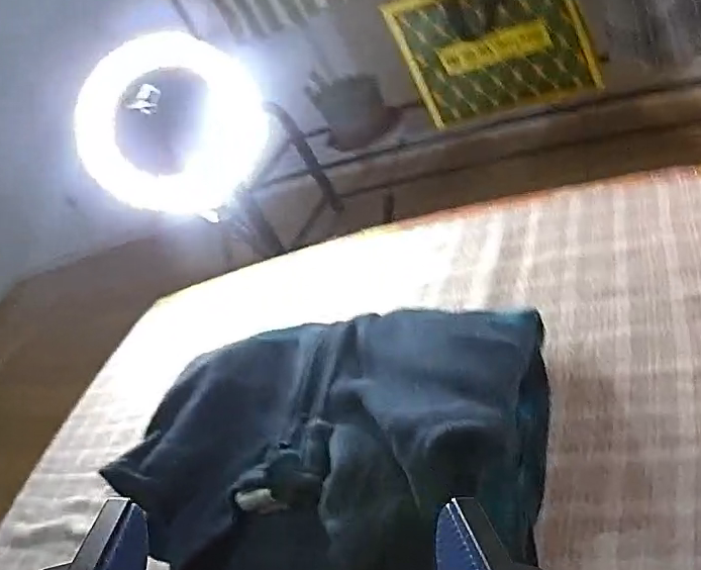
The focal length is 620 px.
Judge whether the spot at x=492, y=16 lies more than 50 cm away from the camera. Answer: yes
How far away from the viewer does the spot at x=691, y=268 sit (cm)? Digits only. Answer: 48.8
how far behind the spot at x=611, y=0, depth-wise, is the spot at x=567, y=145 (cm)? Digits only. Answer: 53.7
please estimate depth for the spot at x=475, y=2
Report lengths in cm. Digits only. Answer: 99.6
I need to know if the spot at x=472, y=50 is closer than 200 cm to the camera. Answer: yes
